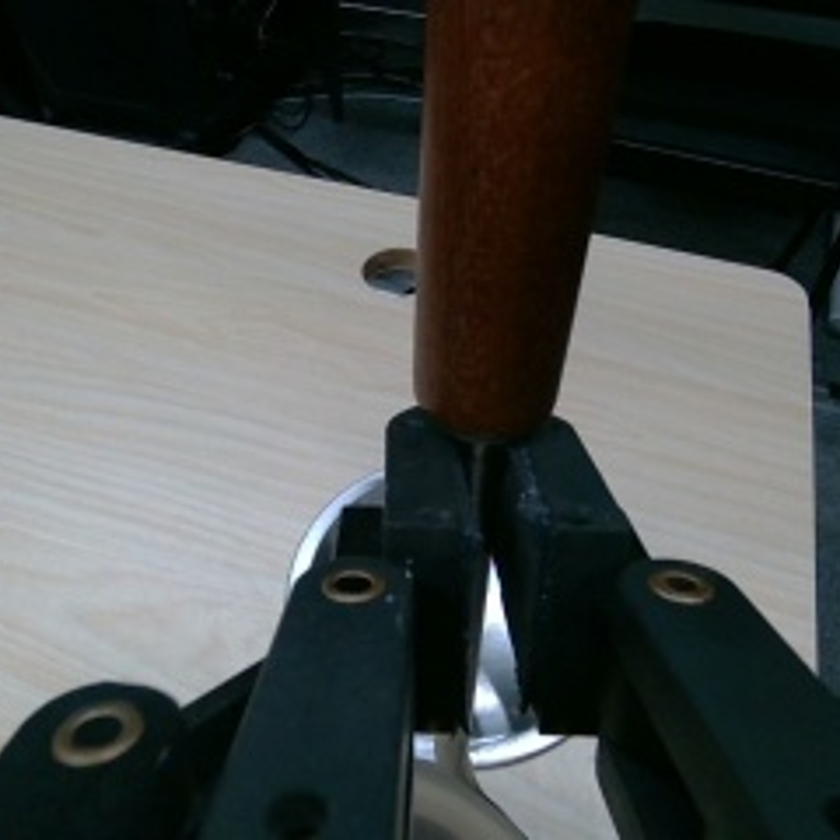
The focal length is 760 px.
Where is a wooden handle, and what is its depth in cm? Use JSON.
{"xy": [526, 57], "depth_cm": 7.0}
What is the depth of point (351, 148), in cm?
165.0
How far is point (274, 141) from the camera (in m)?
1.58
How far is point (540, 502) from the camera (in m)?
0.08
